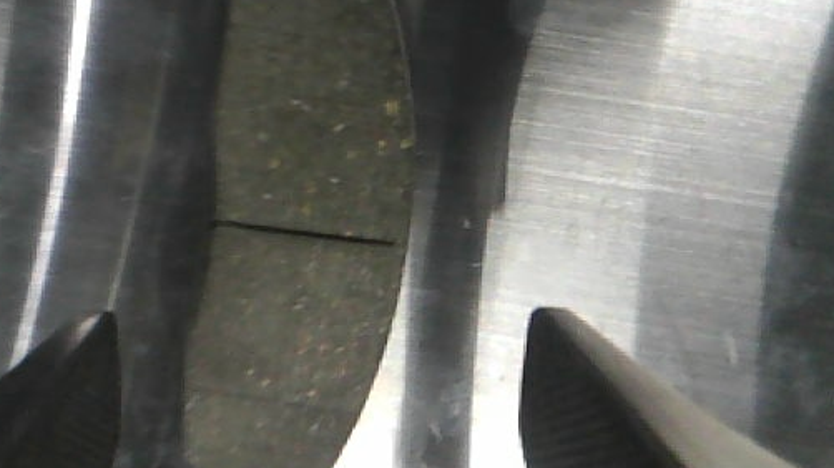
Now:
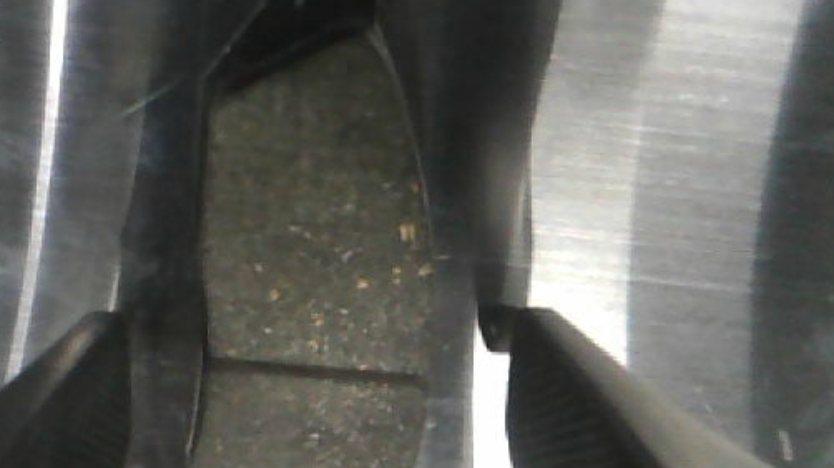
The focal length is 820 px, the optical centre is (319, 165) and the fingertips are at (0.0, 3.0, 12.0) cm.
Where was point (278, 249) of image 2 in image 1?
[280, 120]
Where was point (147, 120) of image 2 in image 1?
[173, 17]
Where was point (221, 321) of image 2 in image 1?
[227, 186]
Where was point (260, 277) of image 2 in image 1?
[263, 146]
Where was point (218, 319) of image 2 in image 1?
[225, 184]
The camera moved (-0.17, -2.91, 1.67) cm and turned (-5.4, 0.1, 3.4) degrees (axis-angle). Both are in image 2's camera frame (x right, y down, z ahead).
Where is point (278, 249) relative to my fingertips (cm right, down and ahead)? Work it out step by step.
Match in image 1: (280, 120)
Lens distortion: small
With the camera's turn undone = (280, 120) rotated by (5.4, -0.1, -3.4) degrees = (273, 44)
Parallax in y = 44 - 249 = -205 px
Pixels from centre = 44 - 165 = -121 px
Depth = (focal length * move down - pixels from centre * move ahead) / parallax = (820 * (-2.91) - (-121) * 1.67) / (-205) = (-2386.2 - (-202.07)) / (-205) = -2184.13 / (-205) = 10.7 cm
Right of the camera = (x - centre x) * depth / focal length = (278 - 319) * 10.7 / 820 = -0.5 cm
Down from the camera = (y - centre y) * depth / focal length = (249 - 165) * 10.7 / 820 = 1.1 cm
From the fingertips = (right, down, depth) - fingertips = (-0.5, 1.1, 10.7) - (0.0, 3.0, 12.0) = (-0.5, -1.9, -1.3) cm
Between the fingers? no
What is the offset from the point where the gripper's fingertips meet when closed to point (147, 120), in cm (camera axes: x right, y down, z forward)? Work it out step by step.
Match in image 1: (173, 17)
Lens distortion: small
With the camera's turn undone = (173, 17) rotated by (5.4, -0.1, -3.4) degrees = (157, -55)
Parallax in y = -55 - 120 = -175 px
Pixels from centre = -55 - 165 = -220 px
Depth = (focal length * move down - pixels from centre * move ahead) / parallax = (820 * (-2.91) - (-220) * 1.67) / (-175) = (-2386.2 - (-367.4)) / (-175) = -2018.8 / (-175) = 11.5 cm
Right of the camera = (x - centre x) * depth / focal length = (147 - 319) * 11.5 / 820 = -2.4 cm
Down from the camera = (y - centre y) * depth / focal length = (120 - 165) * 11.5 / 820 = -0.6 cm
From the fingertips = (right, down, depth) - fingertips = (-2.4, -0.6, 11.5) - (0.0, 3.0, 12.0) = (-2.4, -3.6, -0.5) cm
Between the fingers? no
